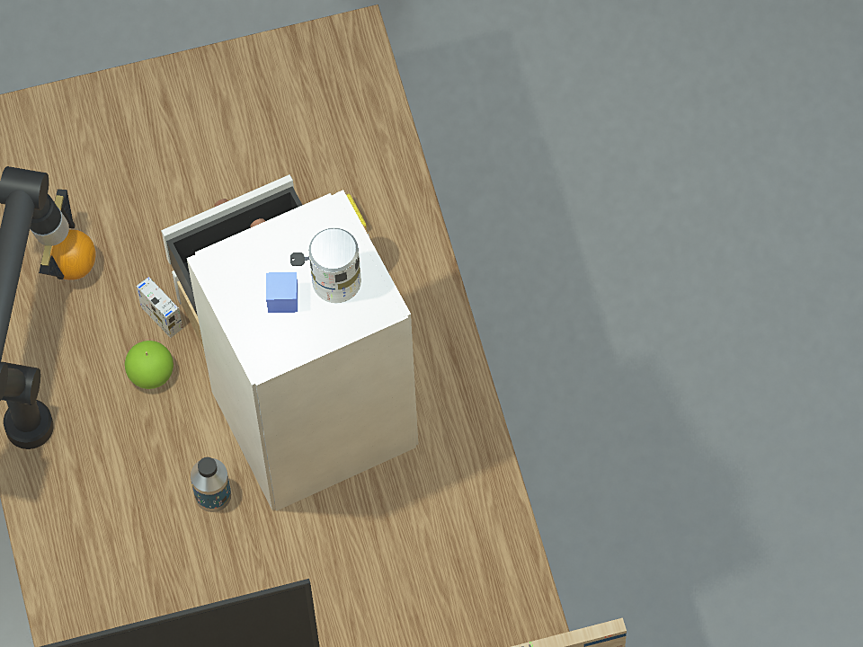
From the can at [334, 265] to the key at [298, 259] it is 0.14 m.
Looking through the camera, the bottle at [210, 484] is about 5.26 m away.
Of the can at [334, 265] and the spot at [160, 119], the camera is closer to the can at [334, 265].
